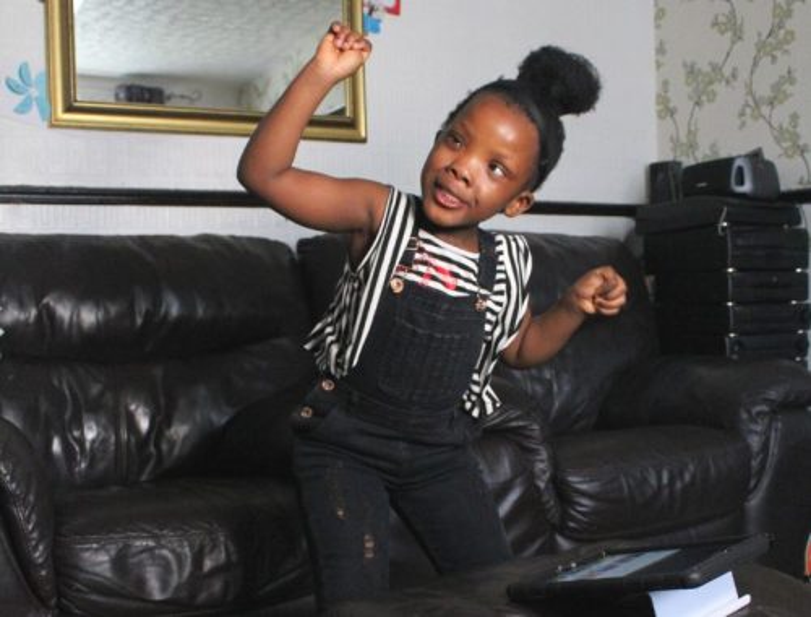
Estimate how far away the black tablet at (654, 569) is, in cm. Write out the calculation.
Edges: (512, 584), (755, 559)
Physical span ≈ 26.1 cm
Span in the image = sqrt((755 - 512)^2 + (584 - 559)^2) = 244 px
Focal length ≈ 1060 px
Depth = focal length * physical span / span in the image = 1060 * 26.1 / 244 = 113.4 cm
